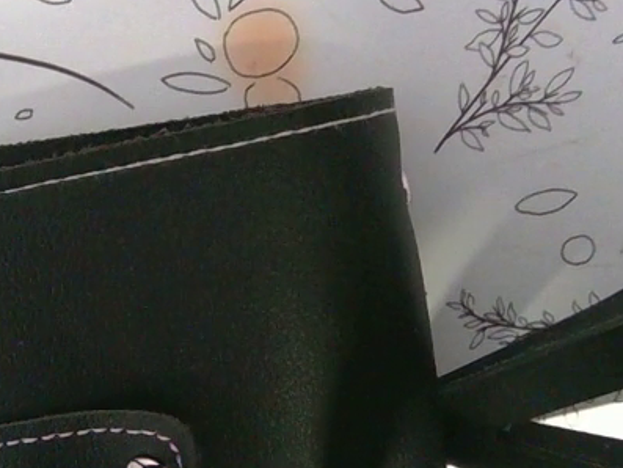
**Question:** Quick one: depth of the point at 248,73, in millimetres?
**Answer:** It's about 115 mm away.

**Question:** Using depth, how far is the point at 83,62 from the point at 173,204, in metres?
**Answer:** Approximately 0.032 m.

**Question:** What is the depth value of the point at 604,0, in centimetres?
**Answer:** Somewhere near 13.0 cm.

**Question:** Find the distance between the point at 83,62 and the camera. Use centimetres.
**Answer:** I'd say 10.8 cm.

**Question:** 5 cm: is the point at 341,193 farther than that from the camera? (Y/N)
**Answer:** Y.

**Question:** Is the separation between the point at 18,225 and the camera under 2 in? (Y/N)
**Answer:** N.

